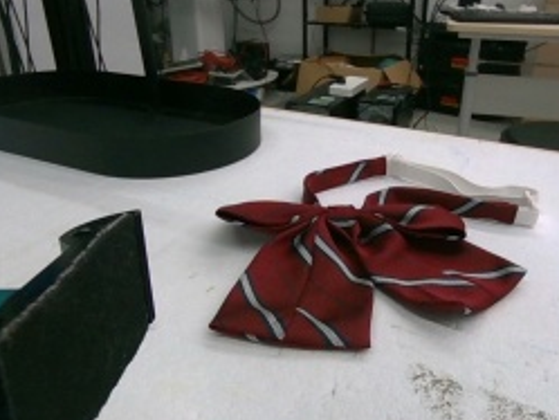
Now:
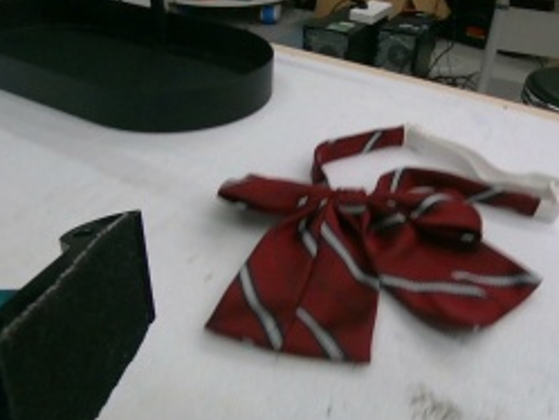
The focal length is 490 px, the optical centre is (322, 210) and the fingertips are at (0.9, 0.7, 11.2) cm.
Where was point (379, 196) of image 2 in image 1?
[367, 210]
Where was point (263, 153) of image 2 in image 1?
[256, 188]
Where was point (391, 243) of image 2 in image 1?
[382, 248]
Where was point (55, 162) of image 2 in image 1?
[58, 206]
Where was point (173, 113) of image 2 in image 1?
[170, 158]
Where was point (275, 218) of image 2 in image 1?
[270, 234]
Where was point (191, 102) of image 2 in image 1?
[186, 146]
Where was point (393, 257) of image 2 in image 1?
[385, 259]
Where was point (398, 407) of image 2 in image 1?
[400, 384]
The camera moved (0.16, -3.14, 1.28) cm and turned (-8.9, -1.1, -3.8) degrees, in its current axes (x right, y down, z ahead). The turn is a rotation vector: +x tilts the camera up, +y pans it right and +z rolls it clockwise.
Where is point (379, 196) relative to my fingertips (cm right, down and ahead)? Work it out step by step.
Same point in image 1: (367, 210)
Lens distortion: small
Corrected for the turn = (367, 210) rotated by (8.9, 1.1, 3.8) degrees = (380, 137)
Disparity in y = 137 - 196 = -59 px
Pixels from centre = 137 - 210 = -73 px
Depth = (focal length · move down - pixels from centre · move ahead) / disparity = (490 · (-3.14) - (-73) · 1.28) / (-59) = (-1538.6 - (-93.44)) / (-59) = -1445.16 / (-59) = 24.5 cm
Right of the camera = (x - centre x) · depth / focal length = (379 - 322) · 24.5 / 490 = 2.9 cm
Down from the camera = (y - centre y) · depth / focal length = (196 - 210) · 24.5 / 490 = -0.7 cm
Offset = (right, down, depth) - fingertips = (2.9, -0.7, 24.5) - (0.9, 0.7, 11.2) = (2.0, -1.4, 13.3) cm
Between the fingers? no
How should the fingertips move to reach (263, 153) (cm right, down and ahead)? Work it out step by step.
Same point in image 1: (256, 188)
Lens distortion: small
Corrected for the turn = (256, 188) rotated by (8.9, 1.1, 3.8) degrees = (269, 107)
Disparity in y = 107 - 153 = -46 px
Pixels from centre = 107 - 210 = -103 px
Depth = (focal length · move down - pixels from centre · move ahead) / disparity = (490 · (-3.14) - (-103) · 1.28) / (-46) = (-1538.6 - (-131.84)) / (-46) = -1406.76 / (-46) = 30.6 cm
Right of the camera = (x - centre x) · depth / focal length = (263 - 322) · 30.6 / 490 = -3.7 cm
Down from the camera = (y - centre y) · depth / focal length = (153 - 210) · 30.6 / 490 = -3.6 cm
Offset = (right, down, depth) - fingertips = (-3.7, -3.6, 30.6) - (0.9, 0.7, 11.2) = (-4.6, -4.3, 19.4) cm
Between the fingers? no
